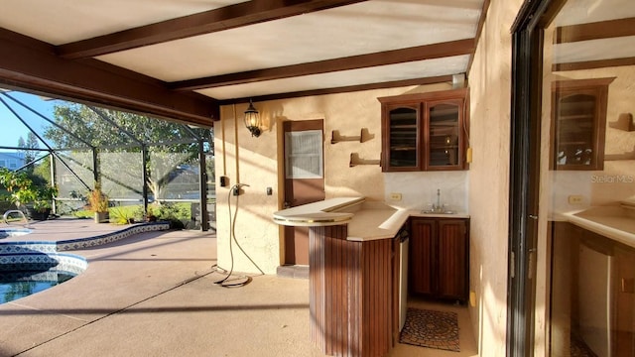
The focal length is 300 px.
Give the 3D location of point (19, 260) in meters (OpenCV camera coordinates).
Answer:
(-5.67, 1.56, 5.66)

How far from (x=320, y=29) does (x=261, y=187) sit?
238 cm

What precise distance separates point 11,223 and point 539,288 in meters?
11.1

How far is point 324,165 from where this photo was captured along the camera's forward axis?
3.76 meters

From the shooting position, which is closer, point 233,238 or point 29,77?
point 29,77

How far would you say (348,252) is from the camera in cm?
200

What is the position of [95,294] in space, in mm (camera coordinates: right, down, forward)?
(-2568, 1338, 3443)

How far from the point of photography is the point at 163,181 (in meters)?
7.36

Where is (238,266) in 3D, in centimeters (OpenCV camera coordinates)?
(-111, 123, 417)

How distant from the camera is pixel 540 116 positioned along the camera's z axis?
1189 millimetres

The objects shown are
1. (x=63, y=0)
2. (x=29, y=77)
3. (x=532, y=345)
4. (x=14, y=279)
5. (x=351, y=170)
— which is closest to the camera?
(x=532, y=345)

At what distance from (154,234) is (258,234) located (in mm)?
4176

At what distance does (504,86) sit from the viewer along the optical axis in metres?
1.40

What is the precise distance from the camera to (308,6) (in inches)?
66.2

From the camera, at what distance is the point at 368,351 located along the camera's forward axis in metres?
2.02

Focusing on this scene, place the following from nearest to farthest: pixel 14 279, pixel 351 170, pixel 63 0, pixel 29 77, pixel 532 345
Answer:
pixel 532 345 → pixel 63 0 → pixel 29 77 → pixel 351 170 → pixel 14 279

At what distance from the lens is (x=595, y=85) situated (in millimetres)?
805

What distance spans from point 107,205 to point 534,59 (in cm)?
937

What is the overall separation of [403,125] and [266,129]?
1.77 metres

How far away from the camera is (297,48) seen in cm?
246

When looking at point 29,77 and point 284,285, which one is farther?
point 284,285

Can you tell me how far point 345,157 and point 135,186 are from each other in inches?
254

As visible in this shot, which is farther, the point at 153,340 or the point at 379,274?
the point at 153,340
